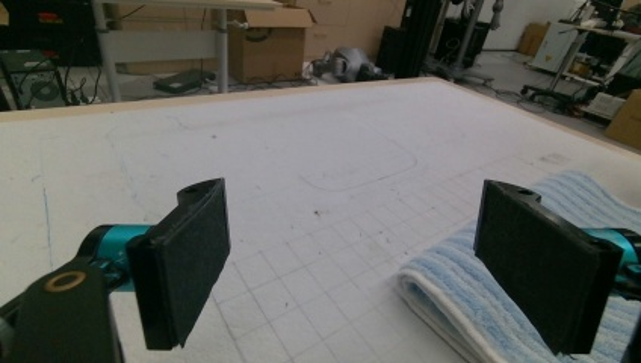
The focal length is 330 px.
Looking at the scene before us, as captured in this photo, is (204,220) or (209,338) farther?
(209,338)

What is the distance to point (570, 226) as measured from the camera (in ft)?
0.229

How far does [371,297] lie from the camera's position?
20.0 cm

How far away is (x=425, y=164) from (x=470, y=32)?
331.8 centimetres

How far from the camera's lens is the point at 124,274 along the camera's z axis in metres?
0.069

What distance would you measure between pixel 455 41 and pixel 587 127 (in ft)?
4.676

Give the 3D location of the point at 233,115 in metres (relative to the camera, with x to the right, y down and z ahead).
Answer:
(-0.104, -0.078, 0.396)

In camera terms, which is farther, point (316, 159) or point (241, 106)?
point (241, 106)

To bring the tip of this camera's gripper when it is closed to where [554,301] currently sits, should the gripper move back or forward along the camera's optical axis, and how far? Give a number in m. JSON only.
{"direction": "back", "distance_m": 0.045}

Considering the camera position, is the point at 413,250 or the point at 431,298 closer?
the point at 431,298

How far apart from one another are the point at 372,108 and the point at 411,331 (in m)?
0.373

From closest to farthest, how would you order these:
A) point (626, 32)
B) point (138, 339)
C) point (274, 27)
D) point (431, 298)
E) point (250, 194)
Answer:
point (138, 339) → point (431, 298) → point (250, 194) → point (274, 27) → point (626, 32)

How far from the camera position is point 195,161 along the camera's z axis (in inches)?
11.84

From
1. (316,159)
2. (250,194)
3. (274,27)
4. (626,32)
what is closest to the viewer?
(250,194)

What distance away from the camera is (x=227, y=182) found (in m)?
0.280

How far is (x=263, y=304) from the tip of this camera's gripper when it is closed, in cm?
10.6

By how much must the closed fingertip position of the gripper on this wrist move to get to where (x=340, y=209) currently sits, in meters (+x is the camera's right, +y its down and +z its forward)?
(0.007, 0.017, 0.157)

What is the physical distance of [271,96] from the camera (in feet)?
1.566

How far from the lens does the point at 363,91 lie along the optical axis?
569 millimetres

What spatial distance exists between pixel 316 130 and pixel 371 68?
2174 millimetres

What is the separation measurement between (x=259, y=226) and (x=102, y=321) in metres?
0.190

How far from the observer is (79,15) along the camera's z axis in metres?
1.917

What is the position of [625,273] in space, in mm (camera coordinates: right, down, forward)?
(61, 19, 65)

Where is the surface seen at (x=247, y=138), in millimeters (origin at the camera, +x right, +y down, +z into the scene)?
(-78, -45, 353)

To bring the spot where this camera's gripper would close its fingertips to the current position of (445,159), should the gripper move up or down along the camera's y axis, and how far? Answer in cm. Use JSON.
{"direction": "up", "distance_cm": 3.1}

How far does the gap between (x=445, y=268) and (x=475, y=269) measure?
0.77 inches

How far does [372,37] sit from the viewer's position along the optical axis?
9.491 ft
